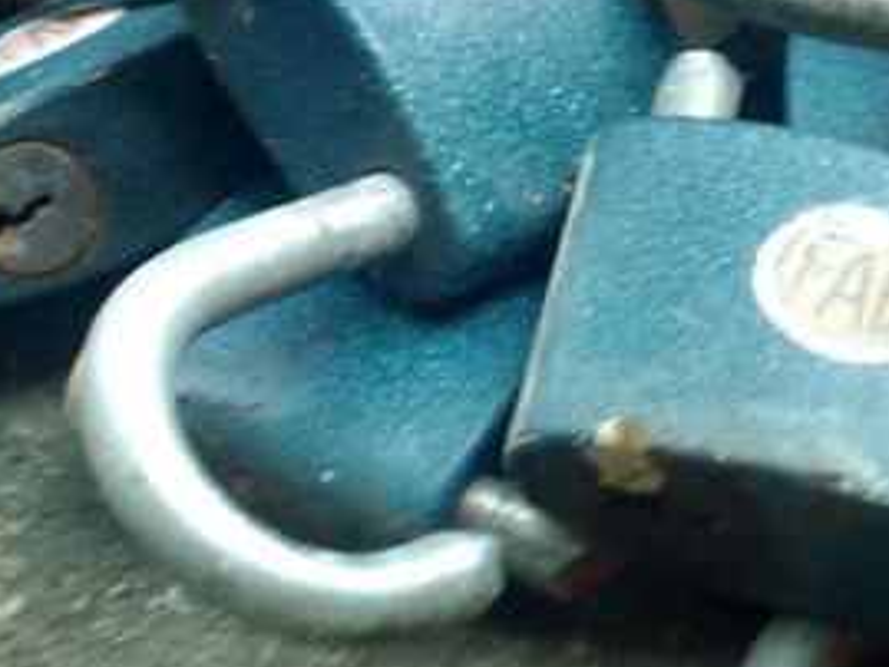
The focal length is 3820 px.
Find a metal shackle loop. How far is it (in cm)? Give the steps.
Position in the image: (180, 477)
Opposite edges: (183, 242), (332, 632)
Apparent size = √((332 - 183)² + (632 - 242)²) = 417 px
True size ≈ 3.4 cm
Distance = focal length × true size / apparent size = 3820 × 3.4 / 417 = 31.1 cm
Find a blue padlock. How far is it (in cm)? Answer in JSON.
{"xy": [381, 130], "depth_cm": 33.7}
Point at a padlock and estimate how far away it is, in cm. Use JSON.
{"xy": [867, 338], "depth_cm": 31.6}
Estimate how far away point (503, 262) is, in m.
0.340
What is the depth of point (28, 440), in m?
0.356
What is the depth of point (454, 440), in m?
0.328
